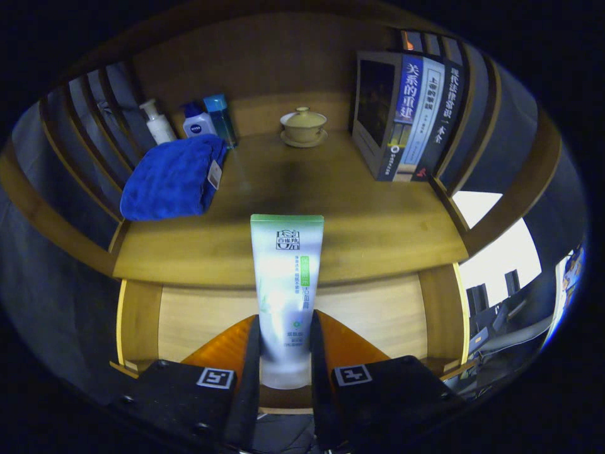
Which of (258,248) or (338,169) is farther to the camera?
(338,169)

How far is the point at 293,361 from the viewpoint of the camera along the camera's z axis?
4.16 inches

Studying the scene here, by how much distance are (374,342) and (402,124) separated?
0.405m

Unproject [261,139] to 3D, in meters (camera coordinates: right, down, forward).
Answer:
(-0.092, -0.237, 0.436)

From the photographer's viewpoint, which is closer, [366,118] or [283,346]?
[283,346]

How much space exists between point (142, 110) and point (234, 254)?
0.423 metres

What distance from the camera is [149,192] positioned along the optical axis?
0.268 metres

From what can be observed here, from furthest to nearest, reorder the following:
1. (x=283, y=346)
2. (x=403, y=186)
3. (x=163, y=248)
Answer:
(x=403, y=186) → (x=163, y=248) → (x=283, y=346)

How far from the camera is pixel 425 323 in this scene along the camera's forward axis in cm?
31.3

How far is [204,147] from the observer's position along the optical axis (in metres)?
0.311

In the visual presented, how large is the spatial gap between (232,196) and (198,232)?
90mm

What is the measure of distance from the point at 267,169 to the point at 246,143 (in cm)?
13.1

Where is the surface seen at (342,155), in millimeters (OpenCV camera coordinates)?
(82, -165, 388)

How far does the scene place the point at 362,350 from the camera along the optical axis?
81mm

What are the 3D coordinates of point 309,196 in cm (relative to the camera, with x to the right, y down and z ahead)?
(1.2, -5.5, 32.2)

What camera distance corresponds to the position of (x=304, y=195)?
1.062ft

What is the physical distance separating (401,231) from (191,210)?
0.310m

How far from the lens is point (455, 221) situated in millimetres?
278

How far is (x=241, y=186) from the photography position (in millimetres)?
340

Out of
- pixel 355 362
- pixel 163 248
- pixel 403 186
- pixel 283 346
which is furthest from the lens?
pixel 403 186

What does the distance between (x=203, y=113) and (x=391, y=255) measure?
17.69 inches

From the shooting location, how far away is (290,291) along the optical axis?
112mm

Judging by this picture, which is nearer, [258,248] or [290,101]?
[258,248]
